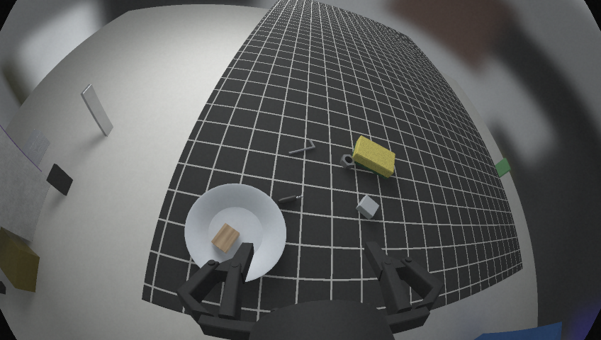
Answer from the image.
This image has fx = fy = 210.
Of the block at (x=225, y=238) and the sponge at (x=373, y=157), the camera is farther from the sponge.
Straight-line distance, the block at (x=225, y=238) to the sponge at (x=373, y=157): 31 centimetres.
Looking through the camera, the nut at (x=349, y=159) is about 41 centimetres away.
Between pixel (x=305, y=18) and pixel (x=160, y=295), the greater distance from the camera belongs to pixel (x=305, y=18).
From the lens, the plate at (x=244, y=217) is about 30 centimetres away.
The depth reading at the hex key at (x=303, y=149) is 40 centimetres.
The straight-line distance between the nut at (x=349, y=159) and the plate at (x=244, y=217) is 24 centimetres.
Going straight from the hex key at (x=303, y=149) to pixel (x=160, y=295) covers 36 centimetres.
